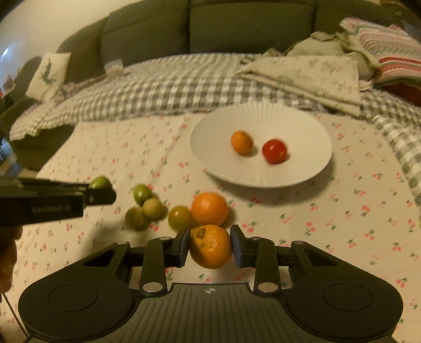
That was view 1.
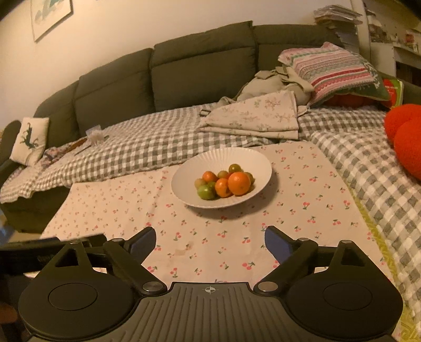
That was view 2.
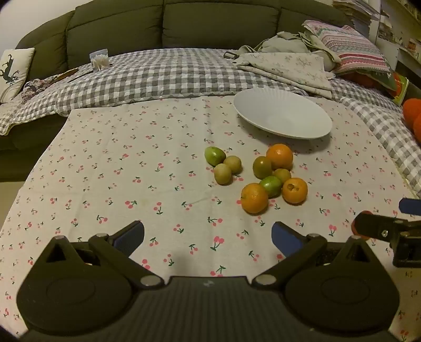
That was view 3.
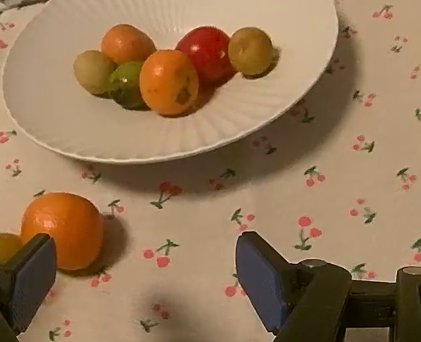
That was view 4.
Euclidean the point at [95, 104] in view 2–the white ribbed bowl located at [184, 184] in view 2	102.4 cm
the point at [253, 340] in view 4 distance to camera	19.1 cm
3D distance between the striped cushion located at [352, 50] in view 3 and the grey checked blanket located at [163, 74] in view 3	71.2 cm
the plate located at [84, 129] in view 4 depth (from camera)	25.4 cm
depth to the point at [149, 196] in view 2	46.2 cm
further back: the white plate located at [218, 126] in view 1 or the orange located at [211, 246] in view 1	the white plate
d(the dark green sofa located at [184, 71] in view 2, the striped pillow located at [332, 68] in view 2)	72.2 cm
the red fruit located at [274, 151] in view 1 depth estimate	26.3 cm
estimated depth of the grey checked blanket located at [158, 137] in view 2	60.9 cm
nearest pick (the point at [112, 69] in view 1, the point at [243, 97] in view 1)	the point at [243, 97] in view 1
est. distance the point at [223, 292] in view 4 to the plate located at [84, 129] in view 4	12.0 cm
